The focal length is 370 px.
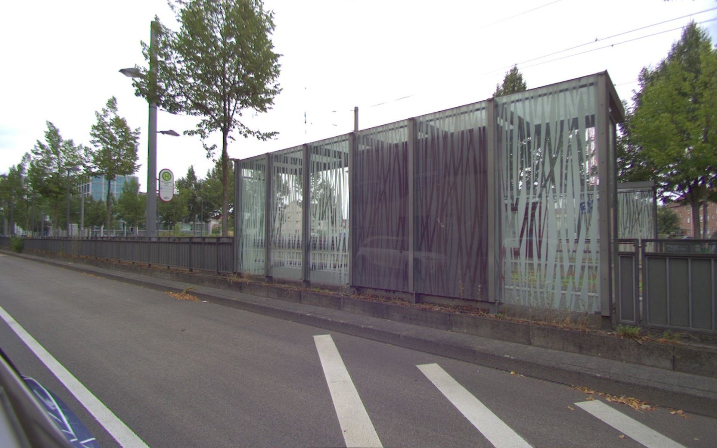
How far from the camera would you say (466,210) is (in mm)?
5082

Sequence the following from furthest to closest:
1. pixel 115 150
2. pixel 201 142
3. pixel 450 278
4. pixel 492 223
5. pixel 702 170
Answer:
1. pixel 115 150
2. pixel 702 170
3. pixel 201 142
4. pixel 450 278
5. pixel 492 223

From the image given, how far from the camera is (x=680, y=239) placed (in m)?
3.49

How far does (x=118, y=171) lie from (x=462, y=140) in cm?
1529

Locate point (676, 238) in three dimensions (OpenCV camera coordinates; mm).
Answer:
(3061, 139, 3526)

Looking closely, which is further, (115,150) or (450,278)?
(115,150)

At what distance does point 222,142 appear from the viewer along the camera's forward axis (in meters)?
9.89

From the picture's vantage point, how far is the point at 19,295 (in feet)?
31.0

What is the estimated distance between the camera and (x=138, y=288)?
1026 cm

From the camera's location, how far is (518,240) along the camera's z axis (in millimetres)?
4437

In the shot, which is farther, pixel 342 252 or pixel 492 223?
pixel 342 252

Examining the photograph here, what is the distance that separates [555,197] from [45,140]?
2808 centimetres

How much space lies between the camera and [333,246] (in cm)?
671

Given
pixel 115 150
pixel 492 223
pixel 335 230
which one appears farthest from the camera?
pixel 115 150

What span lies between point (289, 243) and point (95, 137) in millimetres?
13290

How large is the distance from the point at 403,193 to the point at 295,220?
2.37m

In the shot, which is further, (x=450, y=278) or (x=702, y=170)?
(x=702, y=170)

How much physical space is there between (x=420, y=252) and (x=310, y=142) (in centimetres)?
296

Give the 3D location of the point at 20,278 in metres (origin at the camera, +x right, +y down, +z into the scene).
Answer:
(-11.76, 1.93, 13.19)

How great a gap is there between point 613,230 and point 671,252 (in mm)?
498

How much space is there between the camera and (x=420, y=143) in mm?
5576

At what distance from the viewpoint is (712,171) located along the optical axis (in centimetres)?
1187

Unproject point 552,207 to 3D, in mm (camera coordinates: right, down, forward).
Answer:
(2298, -172, 4282)
